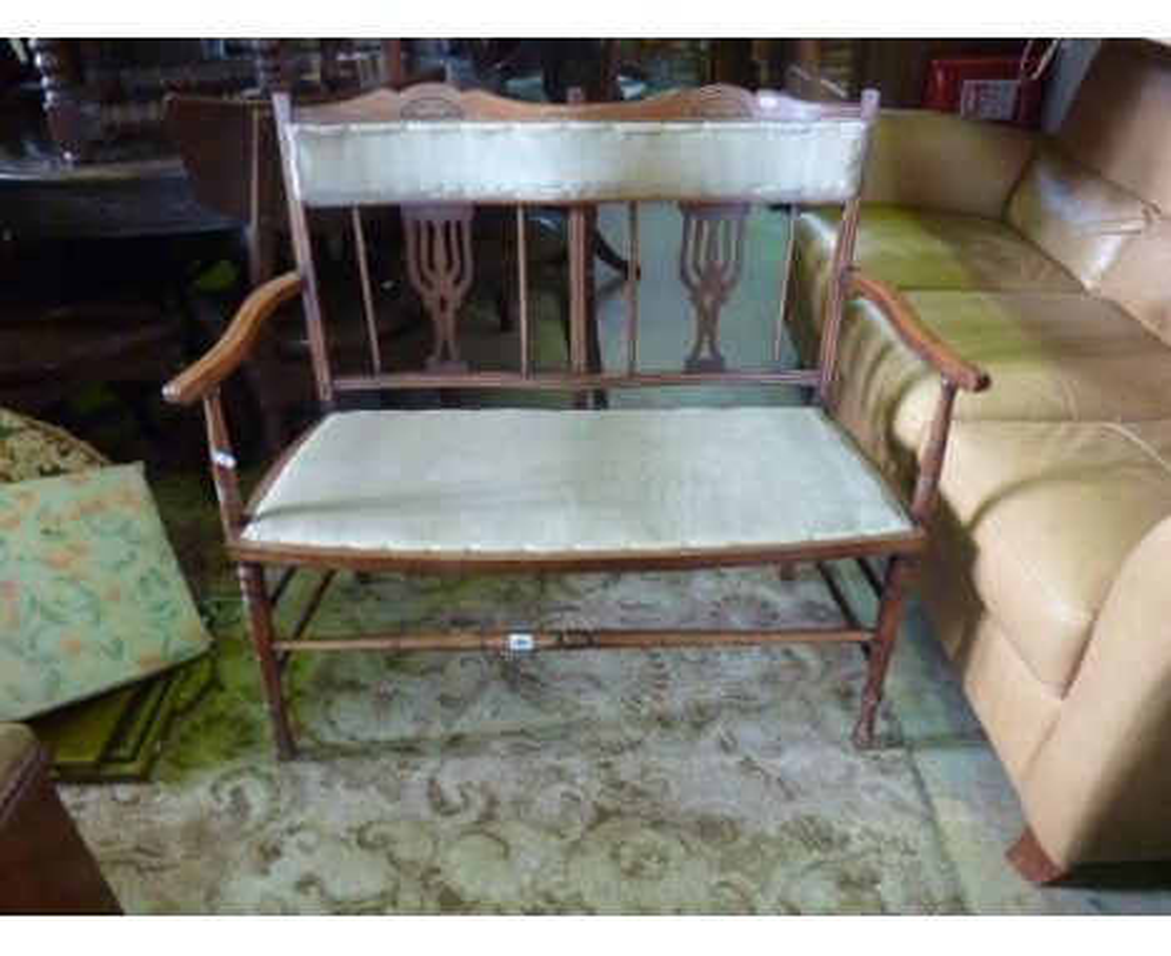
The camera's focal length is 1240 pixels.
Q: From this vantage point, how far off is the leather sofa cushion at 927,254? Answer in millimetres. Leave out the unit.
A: 2411
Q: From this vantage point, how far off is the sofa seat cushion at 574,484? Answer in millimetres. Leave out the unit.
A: 1731
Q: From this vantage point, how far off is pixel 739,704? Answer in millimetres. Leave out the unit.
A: 1942
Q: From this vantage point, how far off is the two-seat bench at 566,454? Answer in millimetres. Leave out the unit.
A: 1804
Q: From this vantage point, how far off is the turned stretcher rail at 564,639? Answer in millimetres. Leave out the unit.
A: 1715
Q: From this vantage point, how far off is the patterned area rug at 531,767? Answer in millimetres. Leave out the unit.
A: 1841
